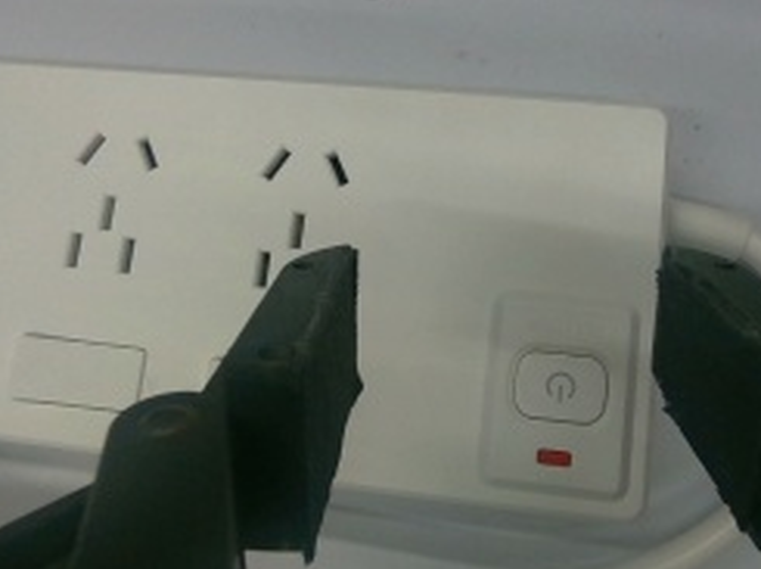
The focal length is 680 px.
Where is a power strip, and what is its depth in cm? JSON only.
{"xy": [51, 219], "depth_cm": 14.9}
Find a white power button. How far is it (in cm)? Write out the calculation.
Location: (560, 377)
Edge pixels: (513, 383), (606, 392)
Apparent size = √((606 − 513)² + (392 − 383)²) = 93 px
Actual size ≈ 1.8 cm
Depth = focal length × actual size / apparent size = 680 × 1.8 / 93 = 13.2 cm
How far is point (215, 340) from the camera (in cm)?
14.1
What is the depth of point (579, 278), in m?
0.136
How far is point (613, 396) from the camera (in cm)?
13.0
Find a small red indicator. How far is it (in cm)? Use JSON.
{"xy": [554, 458], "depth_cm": 12.9}
